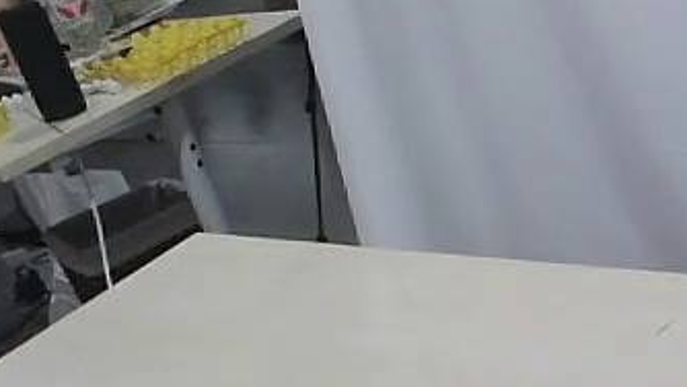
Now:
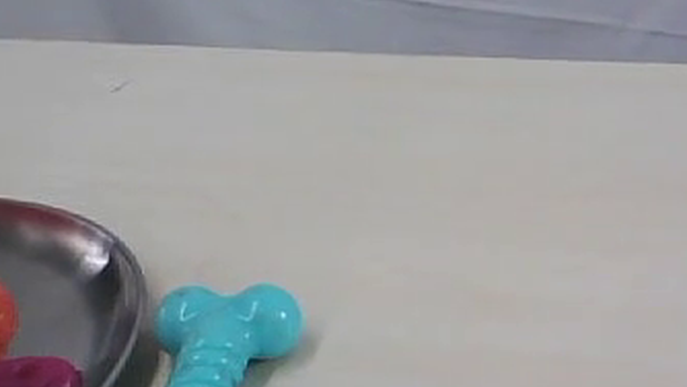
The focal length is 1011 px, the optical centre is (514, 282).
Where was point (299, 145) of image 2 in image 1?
out of view
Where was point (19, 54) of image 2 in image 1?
[573, 283]
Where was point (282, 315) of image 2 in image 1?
out of view
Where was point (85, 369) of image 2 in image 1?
out of view
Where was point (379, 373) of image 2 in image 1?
out of view
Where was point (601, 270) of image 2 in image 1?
out of view
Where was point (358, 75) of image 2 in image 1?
out of view
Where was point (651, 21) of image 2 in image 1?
out of view
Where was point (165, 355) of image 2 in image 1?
out of view
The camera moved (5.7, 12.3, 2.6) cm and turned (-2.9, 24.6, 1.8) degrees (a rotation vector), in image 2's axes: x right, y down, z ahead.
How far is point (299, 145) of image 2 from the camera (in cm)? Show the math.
Match in image 1: out of view, so can't triangulate
Depth by eye ≈ 58.7 cm
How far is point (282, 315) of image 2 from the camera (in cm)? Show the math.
Match in image 1: out of view, so can't triangulate
Depth by eye ≈ 41.4 cm
